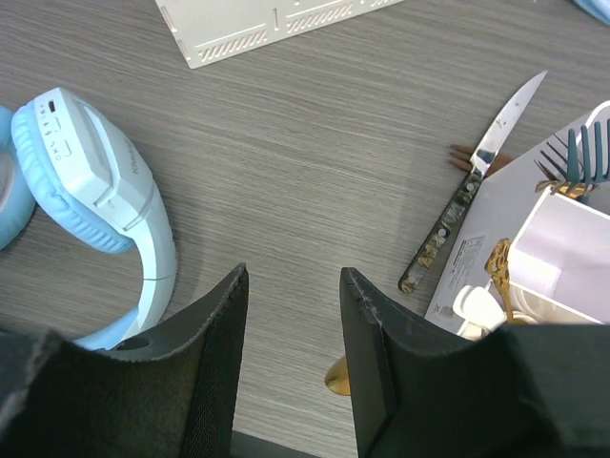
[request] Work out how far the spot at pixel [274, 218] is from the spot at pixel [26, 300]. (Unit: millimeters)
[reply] 212
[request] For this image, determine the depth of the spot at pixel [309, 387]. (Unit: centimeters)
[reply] 29.3
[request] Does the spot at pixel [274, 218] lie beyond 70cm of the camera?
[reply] No.
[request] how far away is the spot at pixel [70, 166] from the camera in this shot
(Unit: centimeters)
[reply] 22.1
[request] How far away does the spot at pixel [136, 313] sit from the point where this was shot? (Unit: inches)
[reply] 10.1
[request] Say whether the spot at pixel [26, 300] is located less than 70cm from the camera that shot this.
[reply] Yes.
